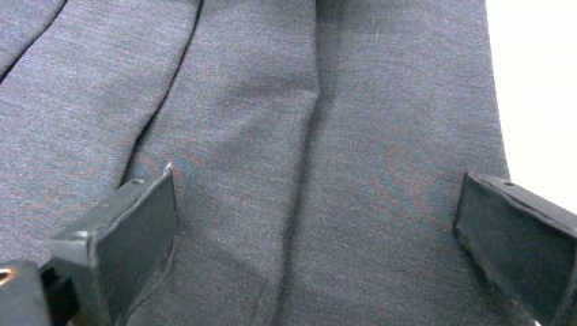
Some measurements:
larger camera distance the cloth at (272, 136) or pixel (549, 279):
the cloth at (272, 136)
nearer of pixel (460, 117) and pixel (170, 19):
pixel (460, 117)
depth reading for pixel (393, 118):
10 cm
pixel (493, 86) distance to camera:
10 cm
